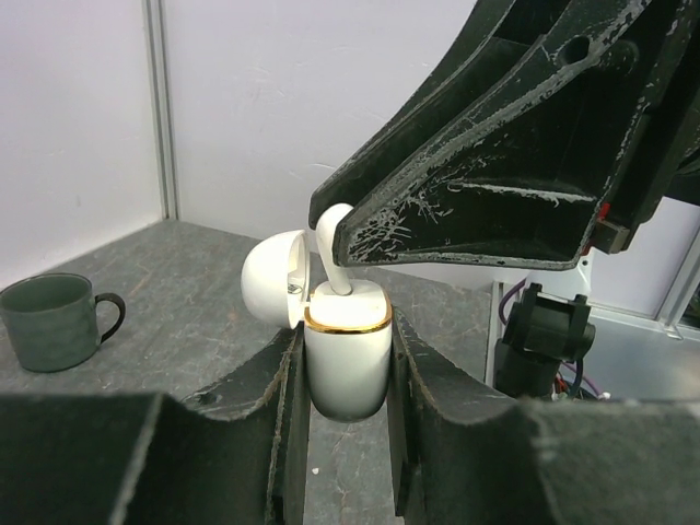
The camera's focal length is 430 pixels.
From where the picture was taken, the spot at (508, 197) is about 12.9 centimeters away.
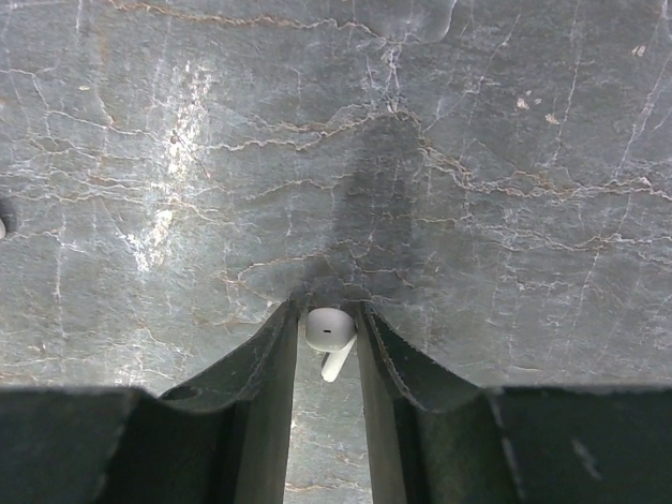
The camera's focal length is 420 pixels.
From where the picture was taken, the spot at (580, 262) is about 14.5 centimeters away.
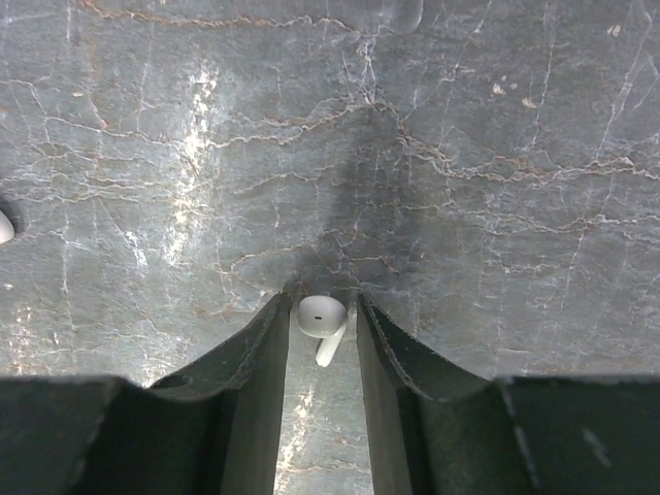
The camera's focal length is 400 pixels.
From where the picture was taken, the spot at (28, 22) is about 12.1 centimeters away.
